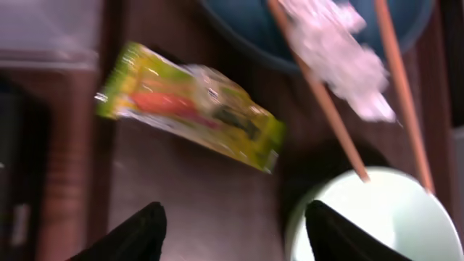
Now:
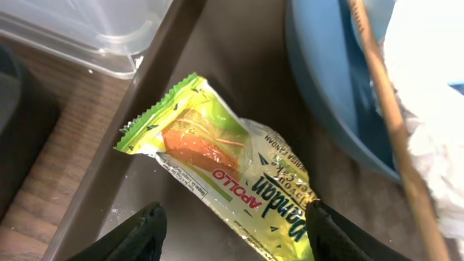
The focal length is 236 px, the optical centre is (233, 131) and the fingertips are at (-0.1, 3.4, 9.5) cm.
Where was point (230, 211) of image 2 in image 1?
[197, 134]
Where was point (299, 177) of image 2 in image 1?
[242, 97]
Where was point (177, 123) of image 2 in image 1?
[138, 86]
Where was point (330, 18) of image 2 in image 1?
out of view
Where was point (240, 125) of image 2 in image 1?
[184, 72]
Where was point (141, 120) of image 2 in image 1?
[110, 90]
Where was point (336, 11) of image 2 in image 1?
out of view
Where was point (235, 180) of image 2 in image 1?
[196, 114]
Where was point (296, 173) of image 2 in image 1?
[239, 94]
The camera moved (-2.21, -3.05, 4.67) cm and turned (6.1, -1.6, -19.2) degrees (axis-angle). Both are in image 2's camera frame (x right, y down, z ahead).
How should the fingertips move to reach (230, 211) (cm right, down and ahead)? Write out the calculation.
In image 1: (197, 134)
Lens distortion: small
With the camera's turn undone = (197, 134) rotated by (-6.1, 1.6, 19.2) degrees = (200, 148)
Parallax in y = 148 - 211 = -63 px
Pixels from centre = 148 - 131 = 17 px
Depth = (focal length × move down - pixels from centre × move ahead) / parallax = (236 × (-3.05) - 17 × 4.67) / (-63) = (-719.8 - 79.39) / (-63) = -799.19 / (-63) = 12.7 cm
Right of the camera = (x - centre x) × depth / focal length = (230 - 233) × 12.7 / 236 = -0.2 cm
Down from the camera = (y - centre y) × depth / focal length = (211 - 131) × 12.7 / 236 = 4.3 cm
Offset = (right, down, depth) - fingertips = (-0.2, 4.3, 12.7) - (-0.1, 3.4, 9.5) = (-0.1, 0.9, 3.2) cm
Would the fingertips close on that exact spot? no
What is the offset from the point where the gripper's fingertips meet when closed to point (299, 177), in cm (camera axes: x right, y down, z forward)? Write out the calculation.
In image 1: (242, 97)
Lens distortion: small
With the camera's turn undone = (242, 97) rotated by (-6.1, 1.6, 19.2) degrees = (255, 128)
Parallax in y = 128 - 177 = -49 px
Pixels from centre = 128 - 131 = -3 px
Depth = (focal length × move down - pixels from centre × move ahead) / parallax = (236 × (-3.05) - (-3) × 4.67) / (-49) = (-719.8 - (-14.01)) / (-49) = -705.79 / (-49) = 14.4 cm
Right of the camera = (x - centre x) × depth / focal length = (299 - 233) × 14.4 / 236 = 4.0 cm
Down from the camera = (y - centre y) × depth / focal length = (177 - 131) × 14.4 / 236 = 2.8 cm
Offset = (right, down, depth) - fingertips = (4.0, 2.8, 14.4) - (-0.1, 3.4, 9.5) = (4.1, -0.6, 4.9) cm
Would the fingertips close on that exact spot? no
